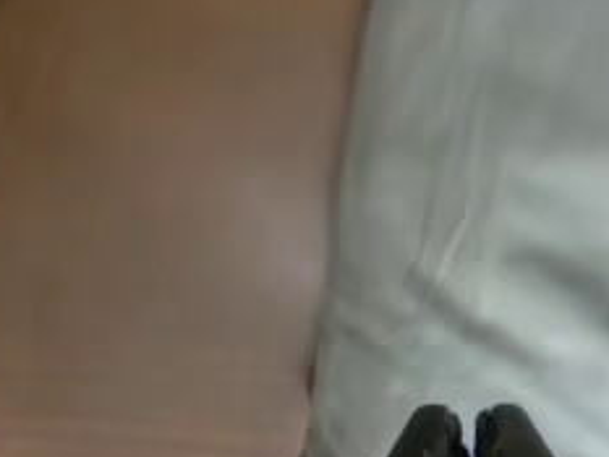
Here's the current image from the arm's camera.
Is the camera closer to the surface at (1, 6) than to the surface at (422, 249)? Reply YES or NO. NO
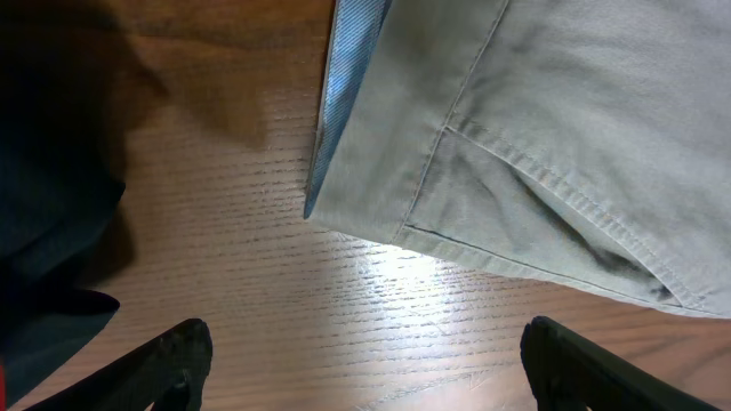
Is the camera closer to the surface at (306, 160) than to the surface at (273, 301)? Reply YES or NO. YES
